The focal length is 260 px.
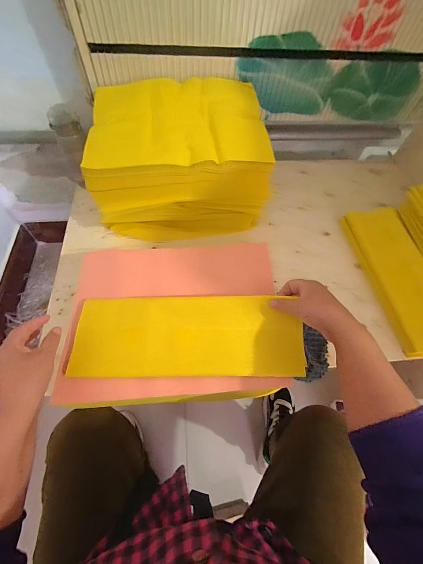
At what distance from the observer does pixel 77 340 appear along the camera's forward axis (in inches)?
15.86

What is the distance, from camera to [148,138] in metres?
0.50

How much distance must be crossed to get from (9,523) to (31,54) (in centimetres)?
118.8

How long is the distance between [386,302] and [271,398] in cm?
45.1

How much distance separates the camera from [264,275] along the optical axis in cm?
49.2

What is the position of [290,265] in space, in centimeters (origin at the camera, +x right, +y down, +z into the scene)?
(18.9, -4.0, 61.3)

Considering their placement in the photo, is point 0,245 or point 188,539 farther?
point 0,245

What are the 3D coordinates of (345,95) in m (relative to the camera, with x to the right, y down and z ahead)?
(0.356, -0.494, 0.680)

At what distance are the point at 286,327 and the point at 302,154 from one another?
0.73 metres

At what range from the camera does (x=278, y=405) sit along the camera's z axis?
774 mm

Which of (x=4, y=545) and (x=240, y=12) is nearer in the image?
(x=4, y=545)

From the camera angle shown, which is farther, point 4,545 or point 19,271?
point 19,271

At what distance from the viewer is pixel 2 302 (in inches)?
34.50

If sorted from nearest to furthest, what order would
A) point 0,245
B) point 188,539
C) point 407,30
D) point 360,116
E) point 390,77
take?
1. point 188,539
2. point 407,30
3. point 390,77
4. point 360,116
5. point 0,245

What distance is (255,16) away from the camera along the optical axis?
0.53 meters

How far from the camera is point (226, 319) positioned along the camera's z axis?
1.358 feet

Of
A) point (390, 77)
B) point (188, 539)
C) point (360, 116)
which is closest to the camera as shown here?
point (188, 539)

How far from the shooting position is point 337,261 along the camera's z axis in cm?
61.7

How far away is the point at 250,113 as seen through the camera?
21.39 inches

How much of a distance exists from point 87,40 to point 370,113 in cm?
73.3

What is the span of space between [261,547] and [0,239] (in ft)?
3.60

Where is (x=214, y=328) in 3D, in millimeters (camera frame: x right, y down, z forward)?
(5, 75, 412)

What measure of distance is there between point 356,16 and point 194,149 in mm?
470
